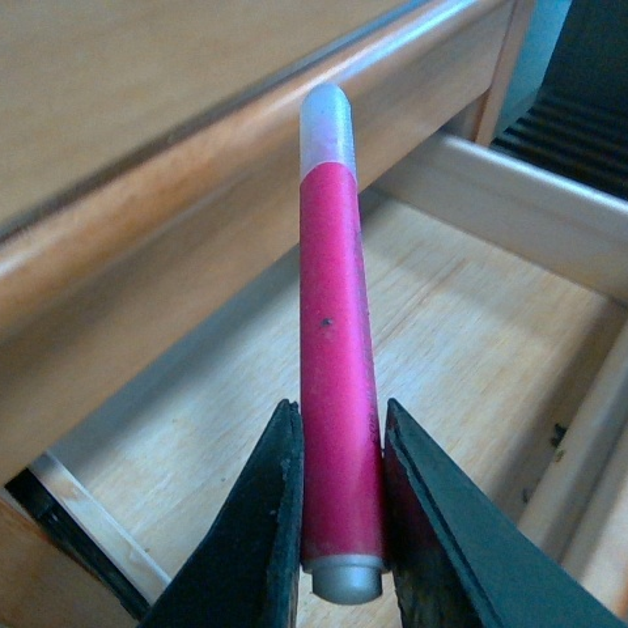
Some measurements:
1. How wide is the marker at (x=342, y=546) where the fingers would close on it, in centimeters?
1.4 centimeters
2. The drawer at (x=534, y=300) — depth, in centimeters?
37.7 centimeters
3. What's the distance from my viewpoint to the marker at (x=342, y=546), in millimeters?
81 millimeters
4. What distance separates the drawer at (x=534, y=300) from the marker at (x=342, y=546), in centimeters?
34.6 centimeters
